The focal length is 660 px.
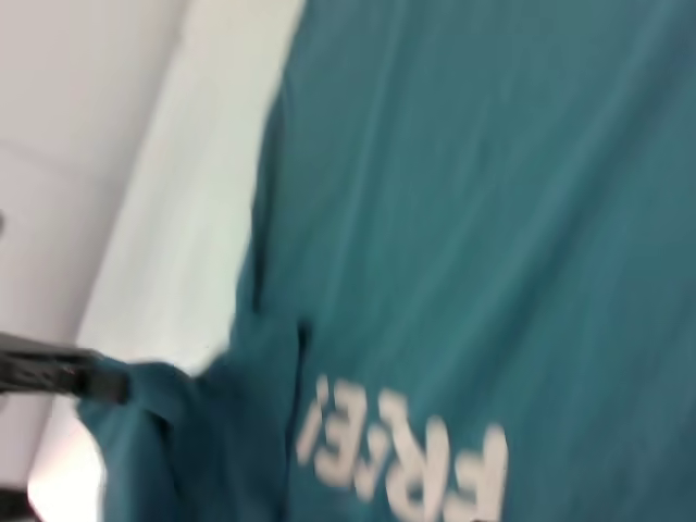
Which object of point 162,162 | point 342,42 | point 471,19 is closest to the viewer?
point 471,19

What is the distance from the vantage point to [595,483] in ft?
0.916

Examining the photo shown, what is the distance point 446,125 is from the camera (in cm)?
43.1

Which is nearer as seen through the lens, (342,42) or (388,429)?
(388,429)

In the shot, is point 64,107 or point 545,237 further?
point 64,107

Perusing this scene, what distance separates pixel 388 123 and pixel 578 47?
0.144m

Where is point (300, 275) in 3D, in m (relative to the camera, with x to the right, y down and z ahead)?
(-0.039, 0.009, 0.478)

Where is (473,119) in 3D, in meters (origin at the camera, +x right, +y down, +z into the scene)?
(0.075, -0.091, 0.414)

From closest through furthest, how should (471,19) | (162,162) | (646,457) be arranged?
(646,457)
(471,19)
(162,162)

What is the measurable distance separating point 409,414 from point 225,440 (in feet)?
0.463

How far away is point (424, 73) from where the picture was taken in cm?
46.4

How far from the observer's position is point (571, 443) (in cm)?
29.4

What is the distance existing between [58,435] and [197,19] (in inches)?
22.45

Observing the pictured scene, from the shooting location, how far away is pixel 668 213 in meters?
0.293

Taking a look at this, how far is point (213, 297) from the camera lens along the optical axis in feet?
2.020

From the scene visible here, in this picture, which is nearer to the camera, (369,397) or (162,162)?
(369,397)

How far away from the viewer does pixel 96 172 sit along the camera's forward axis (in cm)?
93.3

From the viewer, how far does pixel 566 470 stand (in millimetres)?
292

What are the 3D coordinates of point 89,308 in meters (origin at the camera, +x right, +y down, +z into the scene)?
(-0.350, 0.059, 0.879)

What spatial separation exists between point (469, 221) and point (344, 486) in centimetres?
17.2

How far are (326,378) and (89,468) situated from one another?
406 mm

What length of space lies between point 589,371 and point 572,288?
4.1 centimetres

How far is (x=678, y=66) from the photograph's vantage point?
310 mm
